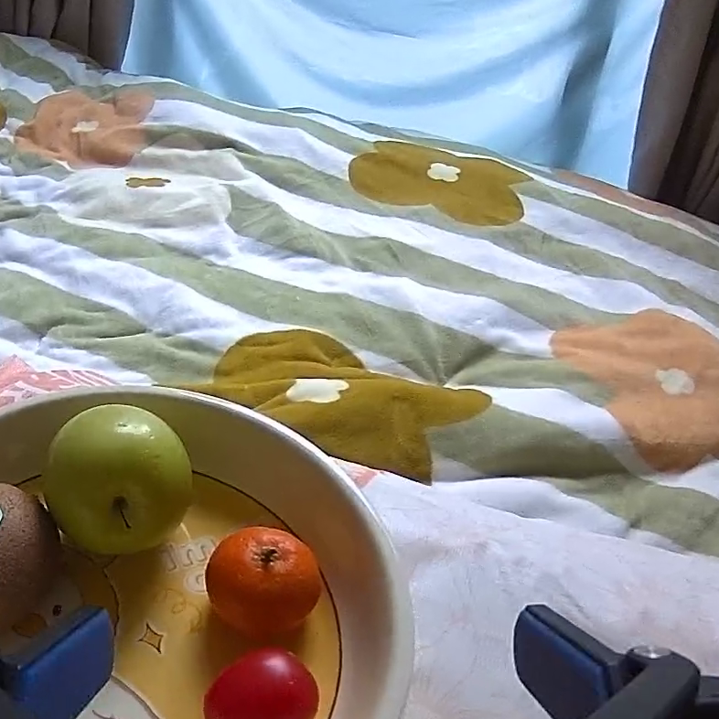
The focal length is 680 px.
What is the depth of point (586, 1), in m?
1.07
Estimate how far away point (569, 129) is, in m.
1.27
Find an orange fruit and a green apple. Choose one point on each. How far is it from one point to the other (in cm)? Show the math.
Orange fruit: at (262, 577), depth ≈ 21.8 cm
Green apple: at (119, 474), depth ≈ 22.3 cm
Difference across the image ≈ 5.9 cm
Depth difference = 22.3 - 21.8 = 0.5 cm
Distance = sqrt(difference across the image^2 + depth difference^2) = sqrt(5.9^2 + 0.5^2) = 5.9 cm
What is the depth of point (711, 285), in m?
0.86
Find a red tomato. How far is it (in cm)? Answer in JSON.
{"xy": [262, 697], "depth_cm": 19.3}
